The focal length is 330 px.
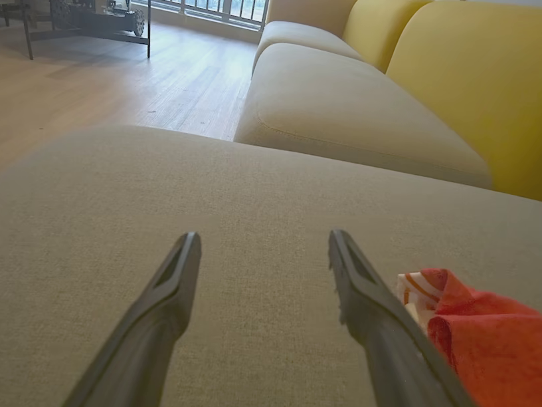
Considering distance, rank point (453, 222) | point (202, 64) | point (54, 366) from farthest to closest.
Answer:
point (202, 64)
point (453, 222)
point (54, 366)

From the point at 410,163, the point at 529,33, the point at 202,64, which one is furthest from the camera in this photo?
the point at 202,64

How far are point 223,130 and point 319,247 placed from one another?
1247 mm

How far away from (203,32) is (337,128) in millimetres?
3305

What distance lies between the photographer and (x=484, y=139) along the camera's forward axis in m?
0.832

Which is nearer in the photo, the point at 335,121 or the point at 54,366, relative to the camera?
the point at 54,366

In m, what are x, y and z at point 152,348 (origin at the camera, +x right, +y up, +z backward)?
(-0.025, -0.031, -0.067)

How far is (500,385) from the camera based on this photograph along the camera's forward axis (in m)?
0.185

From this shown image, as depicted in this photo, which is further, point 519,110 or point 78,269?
point 519,110

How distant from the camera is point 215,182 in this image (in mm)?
349

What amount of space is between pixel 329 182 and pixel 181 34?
3.272 m

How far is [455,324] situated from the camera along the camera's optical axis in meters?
0.201

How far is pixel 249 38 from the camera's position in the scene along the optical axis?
3539mm

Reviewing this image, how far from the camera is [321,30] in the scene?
241.6 cm

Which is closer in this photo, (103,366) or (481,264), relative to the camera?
(103,366)

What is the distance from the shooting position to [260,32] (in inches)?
138.04

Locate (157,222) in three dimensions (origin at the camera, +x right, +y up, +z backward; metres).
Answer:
(-0.098, -0.016, -0.277)

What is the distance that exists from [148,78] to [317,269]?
1886mm

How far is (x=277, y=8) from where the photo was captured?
2.647m

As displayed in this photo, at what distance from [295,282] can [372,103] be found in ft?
2.435

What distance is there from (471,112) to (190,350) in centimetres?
99.4

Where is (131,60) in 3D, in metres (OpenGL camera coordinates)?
(-0.880, 0.904, -2.045)

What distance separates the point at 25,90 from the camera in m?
1.364
